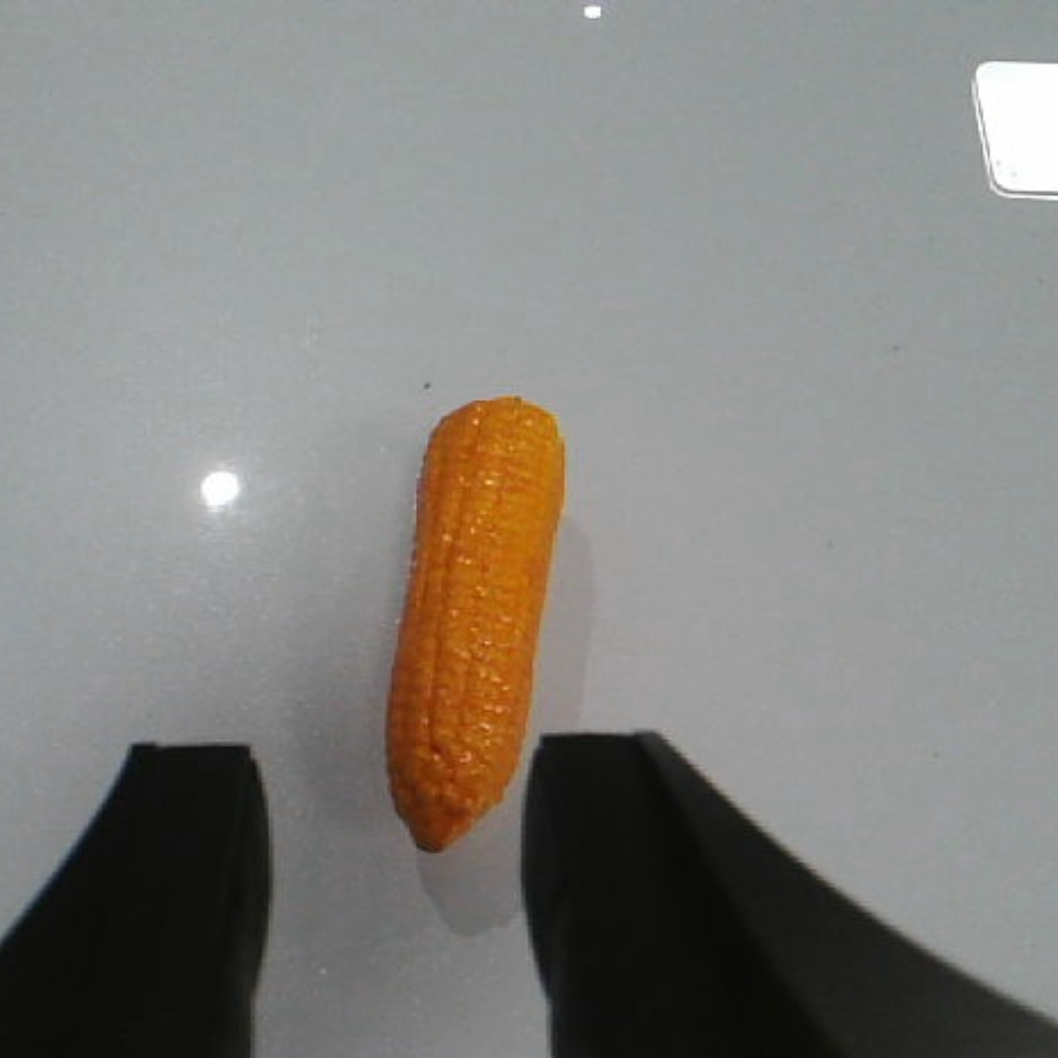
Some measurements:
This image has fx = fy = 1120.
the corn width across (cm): 3.7
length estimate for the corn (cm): 13.3
